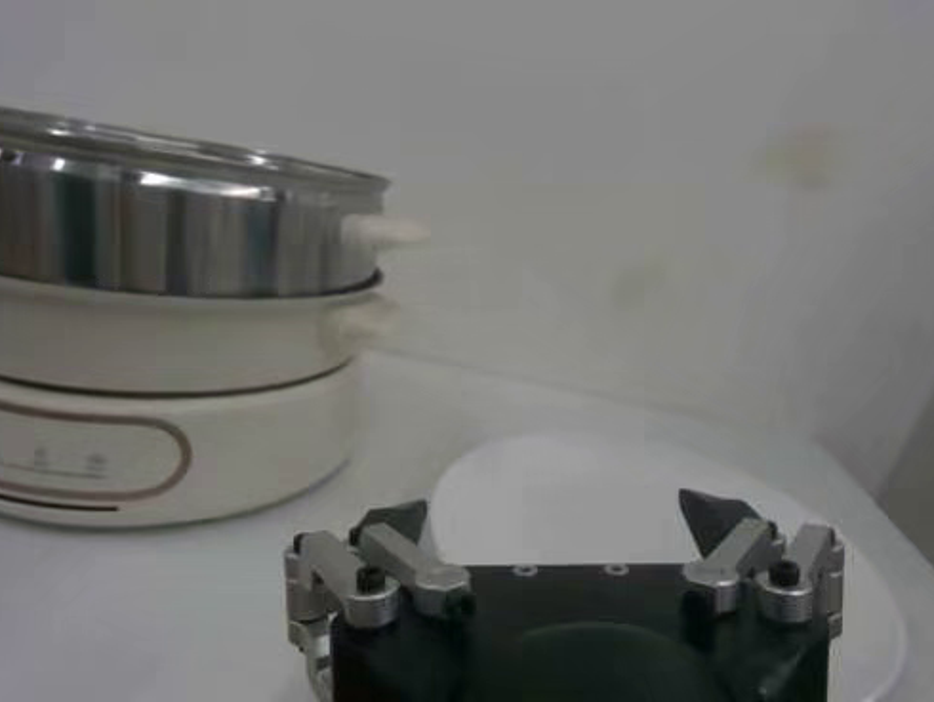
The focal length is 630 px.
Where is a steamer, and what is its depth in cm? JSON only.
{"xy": [122, 210], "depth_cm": 31.1}
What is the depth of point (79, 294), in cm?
31.5
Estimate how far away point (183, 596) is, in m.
0.33
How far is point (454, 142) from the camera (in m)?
0.73
